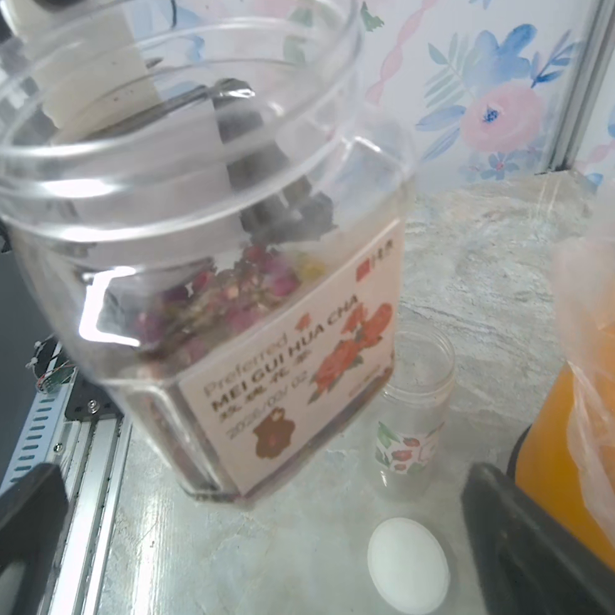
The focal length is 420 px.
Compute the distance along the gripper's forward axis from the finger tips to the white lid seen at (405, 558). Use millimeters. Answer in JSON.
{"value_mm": 152}
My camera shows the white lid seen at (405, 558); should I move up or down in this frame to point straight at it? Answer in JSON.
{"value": "down"}
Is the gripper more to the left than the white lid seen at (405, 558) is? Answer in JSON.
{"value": true}
